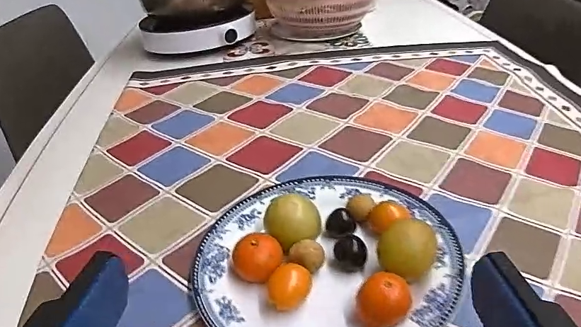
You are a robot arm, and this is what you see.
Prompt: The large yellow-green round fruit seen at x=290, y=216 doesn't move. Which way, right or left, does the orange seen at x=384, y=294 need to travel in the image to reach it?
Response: left

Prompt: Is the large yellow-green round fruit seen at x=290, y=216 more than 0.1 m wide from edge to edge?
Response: no

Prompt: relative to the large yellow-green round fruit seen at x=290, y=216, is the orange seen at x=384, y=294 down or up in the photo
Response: down

